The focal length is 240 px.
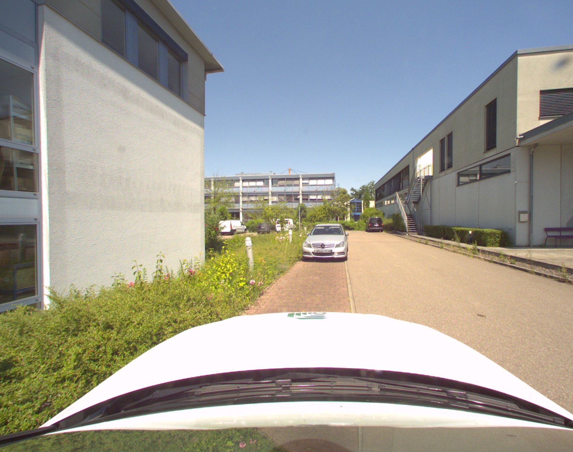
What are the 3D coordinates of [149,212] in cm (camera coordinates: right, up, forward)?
(-447, 46, 831)

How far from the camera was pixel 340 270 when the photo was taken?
7.46 metres

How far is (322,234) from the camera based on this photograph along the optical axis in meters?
11.5

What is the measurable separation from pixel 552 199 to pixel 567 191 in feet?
2.29

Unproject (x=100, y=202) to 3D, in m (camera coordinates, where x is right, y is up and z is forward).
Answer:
(-4.87, 0.63, 6.77)

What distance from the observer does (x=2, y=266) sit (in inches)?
223

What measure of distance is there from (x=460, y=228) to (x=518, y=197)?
338 cm

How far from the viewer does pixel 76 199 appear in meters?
6.24

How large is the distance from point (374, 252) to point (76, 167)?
36.6 ft

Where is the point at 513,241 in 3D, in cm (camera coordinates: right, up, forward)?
(1098, -73, 1088)

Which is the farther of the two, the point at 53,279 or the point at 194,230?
the point at 194,230

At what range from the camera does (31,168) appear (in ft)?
18.6

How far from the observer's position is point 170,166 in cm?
923

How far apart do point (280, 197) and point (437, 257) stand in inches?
1529

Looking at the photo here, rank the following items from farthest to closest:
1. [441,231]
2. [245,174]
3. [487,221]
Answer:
[245,174]
[441,231]
[487,221]

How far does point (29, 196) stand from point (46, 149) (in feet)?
3.52

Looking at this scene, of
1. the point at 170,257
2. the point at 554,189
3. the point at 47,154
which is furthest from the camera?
the point at 554,189

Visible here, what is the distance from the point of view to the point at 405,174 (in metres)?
30.2

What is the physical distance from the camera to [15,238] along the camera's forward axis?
20.2 feet

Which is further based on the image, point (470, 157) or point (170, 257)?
point (470, 157)

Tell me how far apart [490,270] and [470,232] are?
6.88 meters

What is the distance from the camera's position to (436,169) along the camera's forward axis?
786 inches

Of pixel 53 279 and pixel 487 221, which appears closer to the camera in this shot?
pixel 53 279
